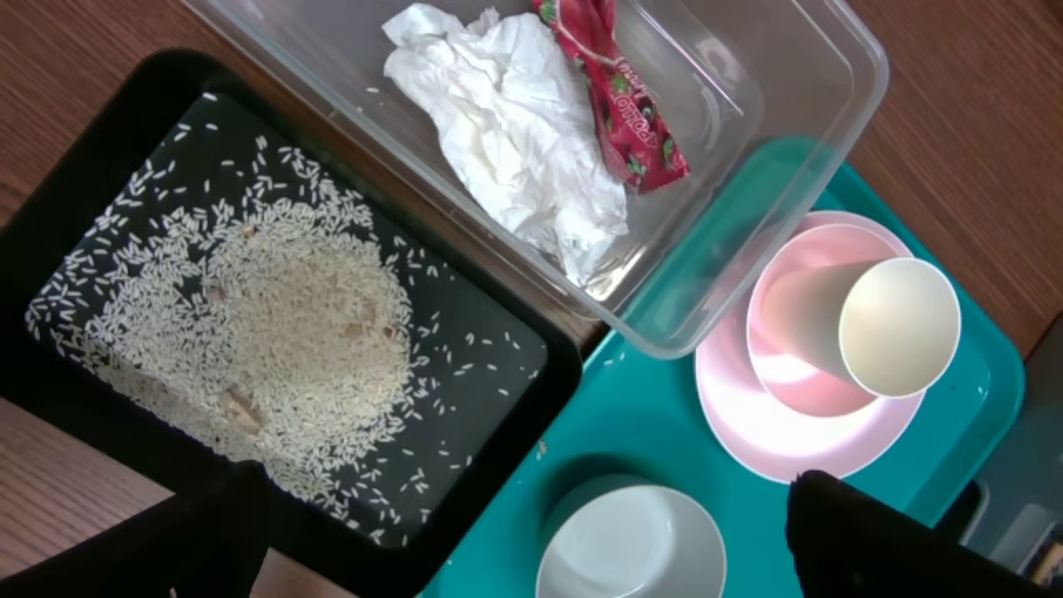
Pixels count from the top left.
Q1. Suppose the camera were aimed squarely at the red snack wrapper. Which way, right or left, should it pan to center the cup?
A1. right

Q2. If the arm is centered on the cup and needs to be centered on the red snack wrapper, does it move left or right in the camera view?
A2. left

